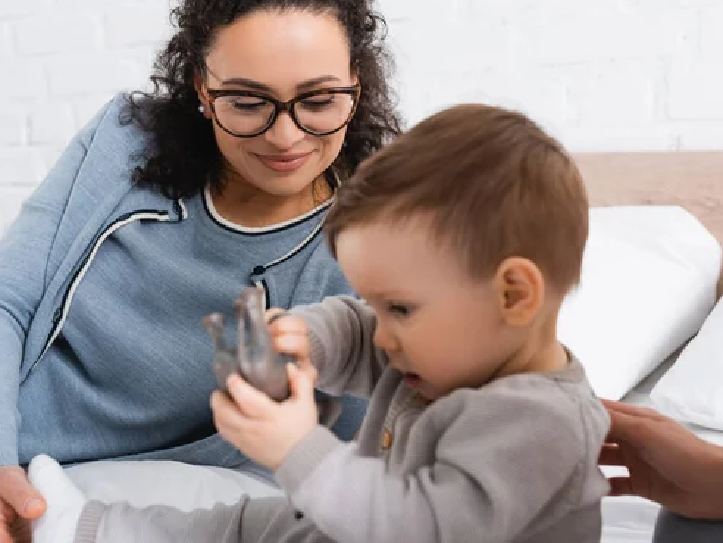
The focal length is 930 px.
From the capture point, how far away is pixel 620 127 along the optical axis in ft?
5.95

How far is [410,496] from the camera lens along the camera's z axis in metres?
0.65

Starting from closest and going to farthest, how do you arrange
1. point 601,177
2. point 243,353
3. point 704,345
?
point 243,353
point 704,345
point 601,177

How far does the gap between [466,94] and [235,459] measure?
1.01m

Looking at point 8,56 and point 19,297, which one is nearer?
point 19,297

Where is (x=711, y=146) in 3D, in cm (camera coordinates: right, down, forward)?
(65, -23, 174)

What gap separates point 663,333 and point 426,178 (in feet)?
2.76

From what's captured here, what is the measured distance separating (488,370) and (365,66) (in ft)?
2.32

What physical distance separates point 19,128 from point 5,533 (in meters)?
1.79

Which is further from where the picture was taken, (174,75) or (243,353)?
(174,75)

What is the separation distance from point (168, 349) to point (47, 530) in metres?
0.39

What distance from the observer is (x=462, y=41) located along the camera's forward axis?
1.94 meters

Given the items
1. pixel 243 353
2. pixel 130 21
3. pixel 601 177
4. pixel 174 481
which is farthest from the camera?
pixel 130 21

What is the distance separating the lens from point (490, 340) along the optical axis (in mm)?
719

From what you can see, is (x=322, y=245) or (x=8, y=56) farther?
(x=8, y=56)

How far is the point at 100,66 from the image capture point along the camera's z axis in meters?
2.35

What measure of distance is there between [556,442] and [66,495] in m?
0.53

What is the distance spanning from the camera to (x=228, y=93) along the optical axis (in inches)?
45.0

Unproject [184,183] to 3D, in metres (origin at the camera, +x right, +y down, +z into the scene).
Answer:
(-0.25, -0.12, 1.29)

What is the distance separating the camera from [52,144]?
2.46 meters

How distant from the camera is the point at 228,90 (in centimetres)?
114

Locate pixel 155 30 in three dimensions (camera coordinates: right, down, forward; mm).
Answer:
(-504, -588, 2273)

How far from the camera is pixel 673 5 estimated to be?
173 centimetres
